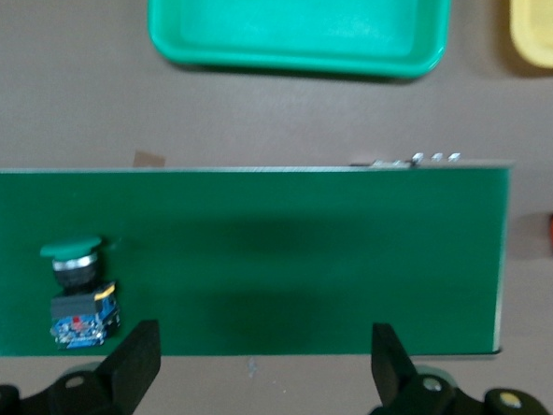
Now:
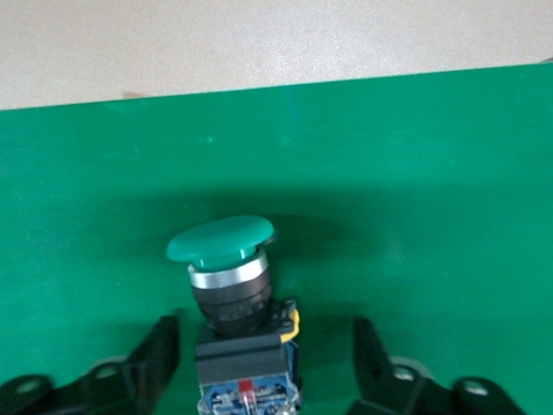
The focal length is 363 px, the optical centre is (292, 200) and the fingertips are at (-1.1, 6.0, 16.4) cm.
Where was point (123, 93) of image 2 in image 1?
[135, 151]
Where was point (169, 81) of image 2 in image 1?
[170, 148]
